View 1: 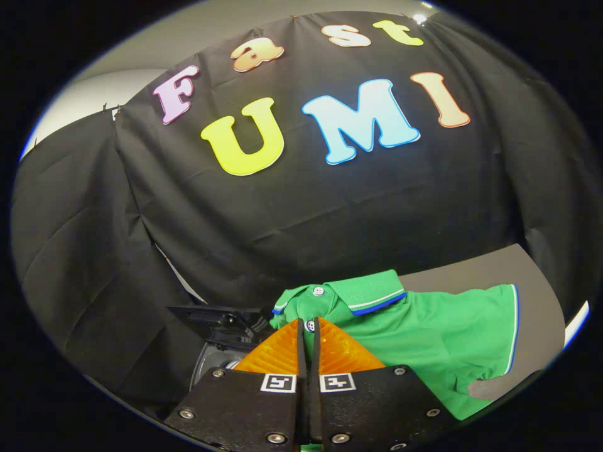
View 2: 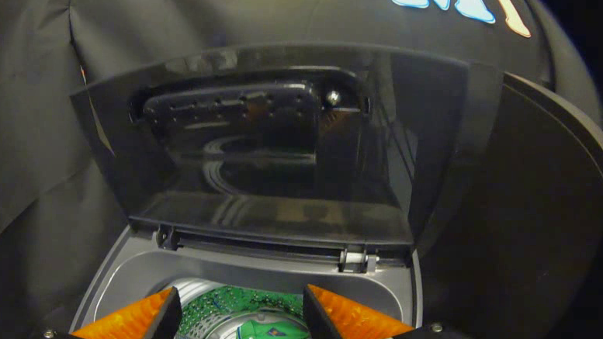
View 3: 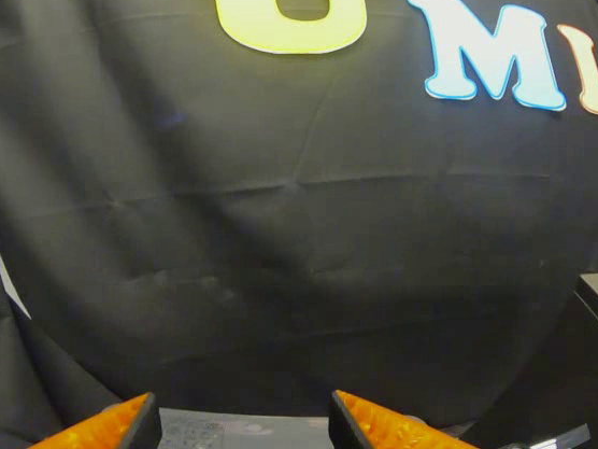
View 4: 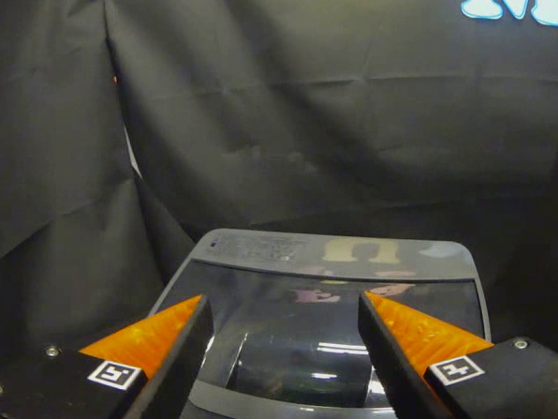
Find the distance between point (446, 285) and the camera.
about 12.1 inches
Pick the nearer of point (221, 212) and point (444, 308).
point (444, 308)
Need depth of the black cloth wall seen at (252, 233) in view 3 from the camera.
about 25.5 inches
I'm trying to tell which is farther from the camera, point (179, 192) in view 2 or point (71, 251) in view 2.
point (71, 251) in view 2
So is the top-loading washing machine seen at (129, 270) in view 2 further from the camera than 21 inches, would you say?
no
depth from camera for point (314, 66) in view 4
about 24.5 inches
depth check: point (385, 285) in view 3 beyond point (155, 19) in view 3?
yes
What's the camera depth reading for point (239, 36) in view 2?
about 21.4 inches
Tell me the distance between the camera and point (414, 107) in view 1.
about 20.8 inches
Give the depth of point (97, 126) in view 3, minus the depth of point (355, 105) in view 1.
-3.2 inches
